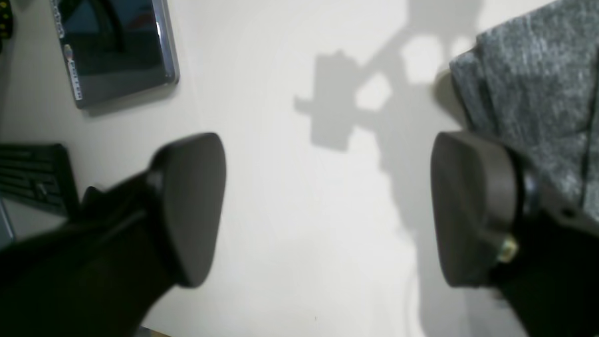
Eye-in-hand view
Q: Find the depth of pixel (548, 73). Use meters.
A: About 0.17 m.
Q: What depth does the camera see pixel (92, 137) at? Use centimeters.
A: About 55 cm.
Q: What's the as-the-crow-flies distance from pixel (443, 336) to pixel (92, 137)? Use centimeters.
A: About 53 cm.
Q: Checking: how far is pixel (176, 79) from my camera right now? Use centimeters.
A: About 39 cm.
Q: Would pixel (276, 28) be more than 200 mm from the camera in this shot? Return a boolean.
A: True
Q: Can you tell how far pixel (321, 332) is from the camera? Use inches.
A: About 13 in.
